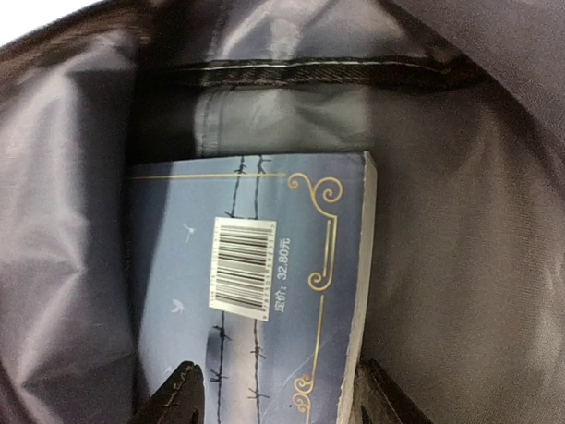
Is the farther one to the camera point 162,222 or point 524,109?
point 162,222

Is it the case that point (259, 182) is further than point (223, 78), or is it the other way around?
point (223, 78)

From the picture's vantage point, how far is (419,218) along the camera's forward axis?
0.330 feet

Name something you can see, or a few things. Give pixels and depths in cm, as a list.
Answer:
- blue book (270,271): 9.6 cm

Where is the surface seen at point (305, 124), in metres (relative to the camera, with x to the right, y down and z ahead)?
(0.009, -0.033, 0.117)

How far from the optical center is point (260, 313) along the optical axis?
0.318 ft

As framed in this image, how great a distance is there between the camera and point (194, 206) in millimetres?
111

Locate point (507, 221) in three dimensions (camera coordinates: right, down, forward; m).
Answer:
(0.074, 0.003, 0.087)

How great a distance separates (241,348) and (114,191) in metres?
0.08

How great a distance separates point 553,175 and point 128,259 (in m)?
0.17

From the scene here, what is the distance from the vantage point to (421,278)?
0.326ft

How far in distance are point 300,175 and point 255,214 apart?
1.9 cm

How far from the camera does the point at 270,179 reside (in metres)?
0.10

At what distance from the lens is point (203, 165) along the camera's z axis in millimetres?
111

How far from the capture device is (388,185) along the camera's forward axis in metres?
0.10

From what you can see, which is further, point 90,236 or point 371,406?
point 90,236

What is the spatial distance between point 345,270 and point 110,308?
9.3 centimetres

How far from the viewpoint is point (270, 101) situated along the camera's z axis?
0.12 meters
